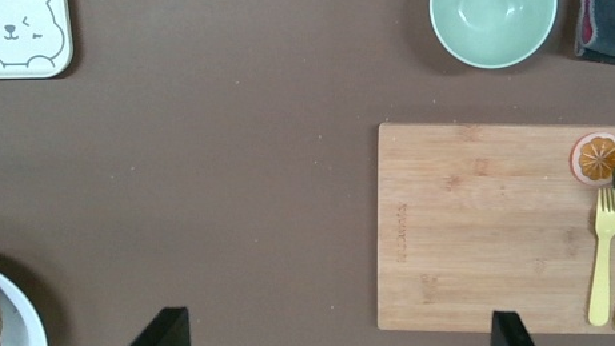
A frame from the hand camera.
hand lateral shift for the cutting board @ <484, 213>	13.0 cm to the right
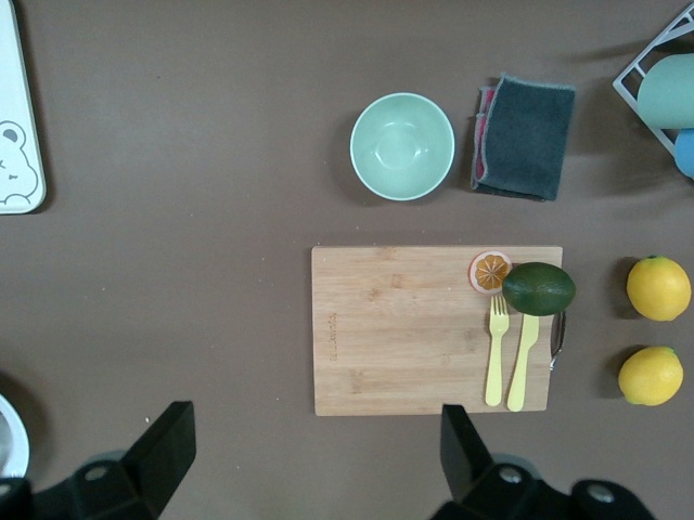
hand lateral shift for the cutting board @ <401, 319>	8.4 cm to the right
